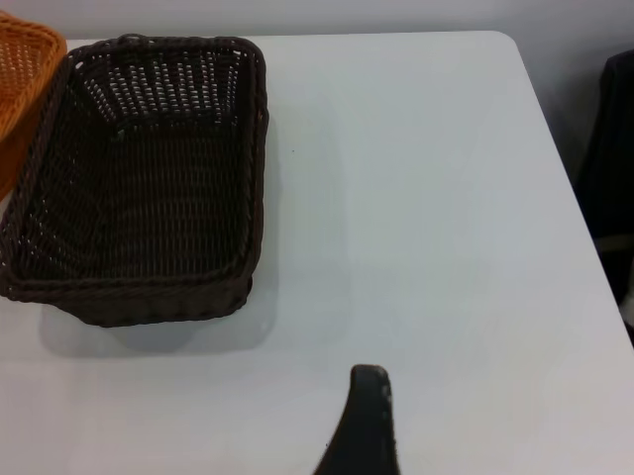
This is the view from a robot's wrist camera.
The depth at the point at (537, 376) is 48.0 centimetres.
The range from the camera to the point at (347, 139) is 62.0 centimetres.
From the viewpoint of this photo, the point at (85, 56) is 58.5 centimetres away.
Behind the point at (300, 344), at a greater camera distance, sits the point at (157, 110), by 14.7 centimetres.
Measured from the camera, the point at (139, 99) is 63.1 centimetres away.
The straight-line distance between the point at (300, 344) and the point at (85, 56) is 34.7 centimetres.
The estimated depth of the point at (77, 320) from the camera is 51.0 centimetres.
